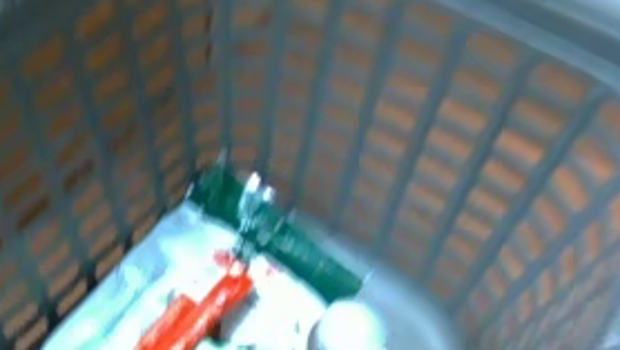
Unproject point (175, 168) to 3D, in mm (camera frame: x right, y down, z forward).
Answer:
(-95, -5, 500)

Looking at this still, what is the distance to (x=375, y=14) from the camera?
39.9 cm

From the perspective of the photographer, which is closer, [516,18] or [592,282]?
[592,282]

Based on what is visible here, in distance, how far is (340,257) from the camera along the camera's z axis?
518mm

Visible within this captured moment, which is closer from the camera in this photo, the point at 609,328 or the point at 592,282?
the point at 609,328

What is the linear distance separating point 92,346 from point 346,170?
0.648 feet

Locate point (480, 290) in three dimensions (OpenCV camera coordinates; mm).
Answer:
(102, 71, 454)

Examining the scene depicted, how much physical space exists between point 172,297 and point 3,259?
11.7 centimetres

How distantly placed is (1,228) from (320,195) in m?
0.222

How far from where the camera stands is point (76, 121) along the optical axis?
38.4cm

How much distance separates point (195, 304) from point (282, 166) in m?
0.125

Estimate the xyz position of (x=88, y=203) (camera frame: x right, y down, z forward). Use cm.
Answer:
(-13.7, 1.8, 43.3)

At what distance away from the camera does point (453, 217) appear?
0.448m

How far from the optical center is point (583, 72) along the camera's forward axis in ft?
1.136

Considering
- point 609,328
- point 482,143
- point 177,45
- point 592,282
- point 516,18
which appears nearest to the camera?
point 609,328

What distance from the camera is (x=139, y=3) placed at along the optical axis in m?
0.384

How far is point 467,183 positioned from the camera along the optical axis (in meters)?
0.426

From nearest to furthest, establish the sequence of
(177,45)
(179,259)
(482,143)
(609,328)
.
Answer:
(609,328), (482,143), (177,45), (179,259)

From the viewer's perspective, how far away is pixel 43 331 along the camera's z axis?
45.1cm

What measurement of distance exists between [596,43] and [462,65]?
0.224 feet

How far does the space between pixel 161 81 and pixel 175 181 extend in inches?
3.68

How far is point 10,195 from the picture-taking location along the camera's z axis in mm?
364

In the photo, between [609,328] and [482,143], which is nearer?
[609,328]
